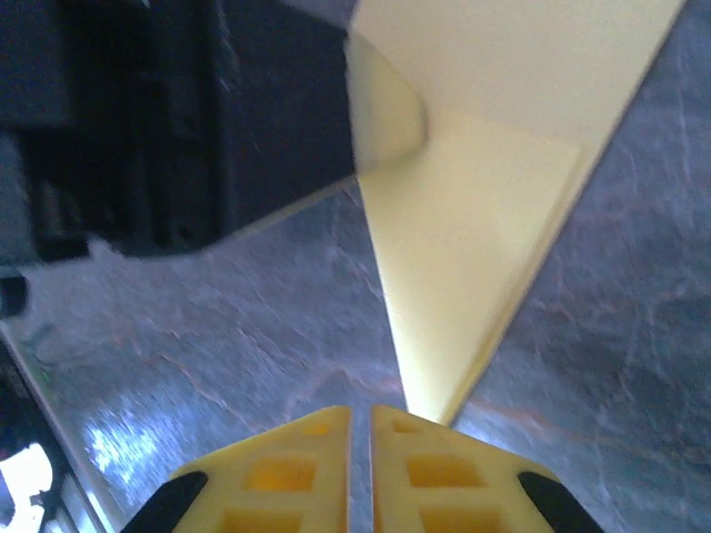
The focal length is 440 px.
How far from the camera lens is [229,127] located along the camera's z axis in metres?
0.097

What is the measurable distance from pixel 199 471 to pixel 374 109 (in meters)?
0.088

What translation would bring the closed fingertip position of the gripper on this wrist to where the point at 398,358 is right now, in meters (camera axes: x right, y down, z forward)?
(0.012, -0.004, 0.049)

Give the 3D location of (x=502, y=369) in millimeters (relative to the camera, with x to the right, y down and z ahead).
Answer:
(40, 30, 122)

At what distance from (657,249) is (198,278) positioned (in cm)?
18.2

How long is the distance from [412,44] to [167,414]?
207 mm

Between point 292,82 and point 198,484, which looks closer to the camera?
point 198,484

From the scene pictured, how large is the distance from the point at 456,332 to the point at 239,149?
8.0 cm

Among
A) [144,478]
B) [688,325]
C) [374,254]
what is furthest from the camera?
[144,478]

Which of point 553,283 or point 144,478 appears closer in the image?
point 553,283

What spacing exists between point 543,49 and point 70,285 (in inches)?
12.34

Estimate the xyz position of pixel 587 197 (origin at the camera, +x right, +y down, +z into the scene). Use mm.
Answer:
(58, -17, 110)

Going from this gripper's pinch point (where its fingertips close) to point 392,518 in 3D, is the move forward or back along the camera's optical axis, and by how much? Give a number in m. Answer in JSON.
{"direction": "back", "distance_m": 0.039}

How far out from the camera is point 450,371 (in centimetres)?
13.2

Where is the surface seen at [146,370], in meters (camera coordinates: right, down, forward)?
(-0.117, 0.059, 0.236)

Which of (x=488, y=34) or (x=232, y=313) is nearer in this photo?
(x=488, y=34)

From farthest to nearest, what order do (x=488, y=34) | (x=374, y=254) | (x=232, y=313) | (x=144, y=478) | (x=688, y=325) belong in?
(x=144, y=478) → (x=232, y=313) → (x=374, y=254) → (x=488, y=34) → (x=688, y=325)

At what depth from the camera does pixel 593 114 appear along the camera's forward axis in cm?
10.9

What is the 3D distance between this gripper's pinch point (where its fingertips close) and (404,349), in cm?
5.0

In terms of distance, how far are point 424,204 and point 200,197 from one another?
0.221ft

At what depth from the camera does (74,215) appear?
82 millimetres

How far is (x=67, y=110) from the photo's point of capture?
69mm

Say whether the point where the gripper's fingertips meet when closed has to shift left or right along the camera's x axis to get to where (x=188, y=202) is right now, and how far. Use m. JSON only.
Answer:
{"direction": "left", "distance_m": 0.041}

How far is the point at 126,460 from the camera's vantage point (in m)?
0.249

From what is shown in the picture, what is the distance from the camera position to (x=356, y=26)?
0.503 feet

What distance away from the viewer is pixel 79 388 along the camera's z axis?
0.285m

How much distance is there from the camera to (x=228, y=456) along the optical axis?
0.068 metres
